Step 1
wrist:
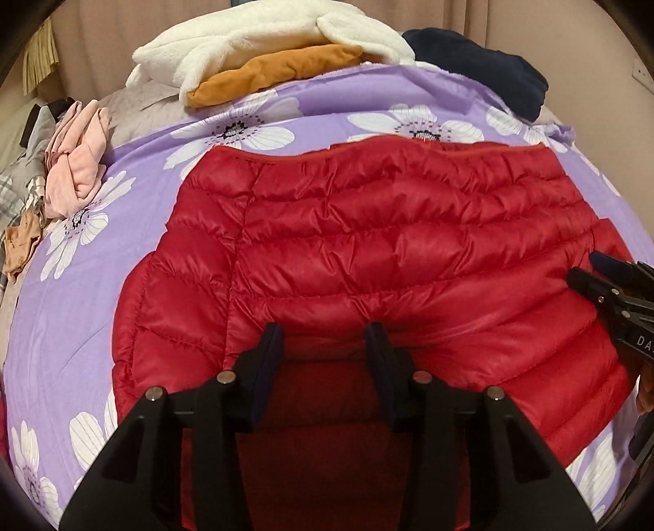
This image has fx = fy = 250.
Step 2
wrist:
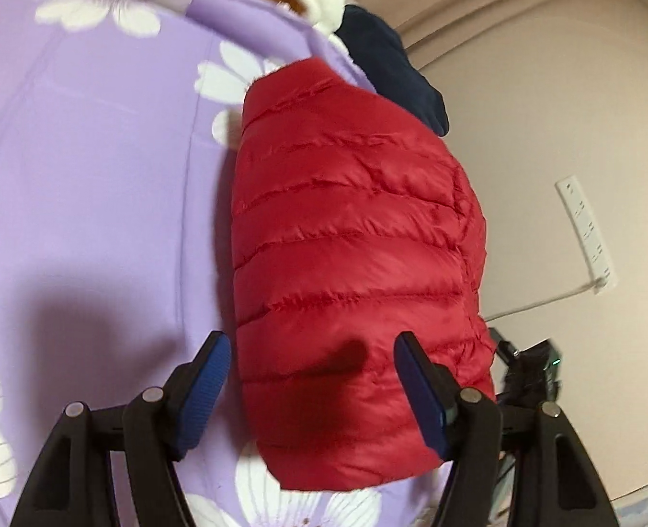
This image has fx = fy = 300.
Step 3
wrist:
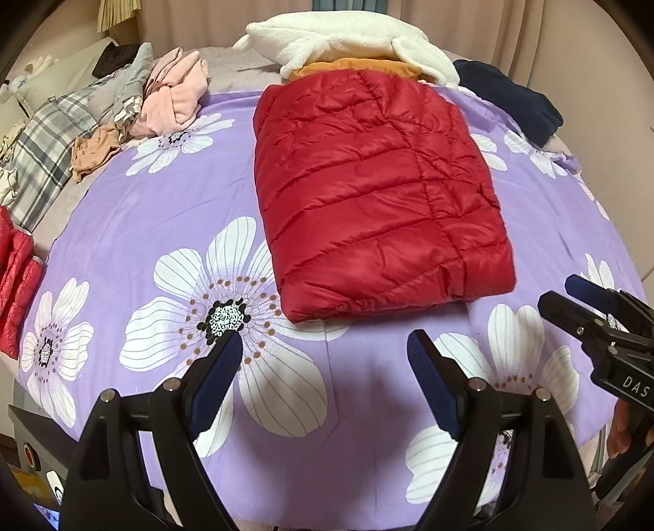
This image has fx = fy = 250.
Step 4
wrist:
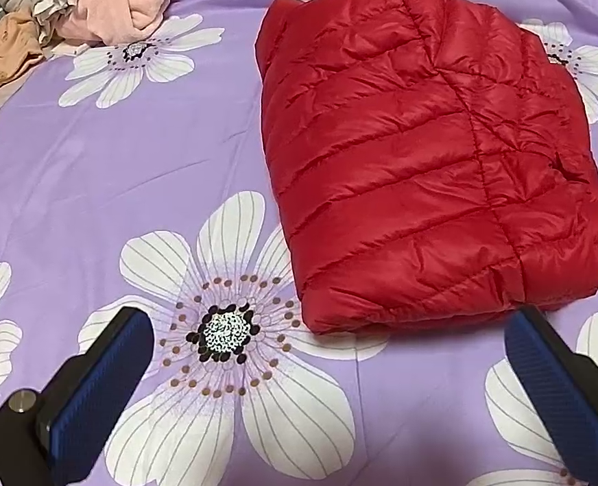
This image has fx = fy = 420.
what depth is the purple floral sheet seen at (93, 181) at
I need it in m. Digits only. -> 0.400
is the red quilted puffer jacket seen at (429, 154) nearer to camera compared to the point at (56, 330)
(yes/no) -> yes
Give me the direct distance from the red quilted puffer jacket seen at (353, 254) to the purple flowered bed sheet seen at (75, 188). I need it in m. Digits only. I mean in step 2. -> 0.191
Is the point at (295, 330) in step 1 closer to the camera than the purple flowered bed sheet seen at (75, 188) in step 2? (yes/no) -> yes
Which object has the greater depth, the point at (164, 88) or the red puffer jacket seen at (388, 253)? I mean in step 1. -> point at (164, 88)
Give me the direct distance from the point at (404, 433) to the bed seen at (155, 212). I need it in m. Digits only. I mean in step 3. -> 0.402
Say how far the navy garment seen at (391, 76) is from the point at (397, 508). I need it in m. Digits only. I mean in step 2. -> 0.685
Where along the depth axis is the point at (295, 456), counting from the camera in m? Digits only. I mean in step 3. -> 0.152
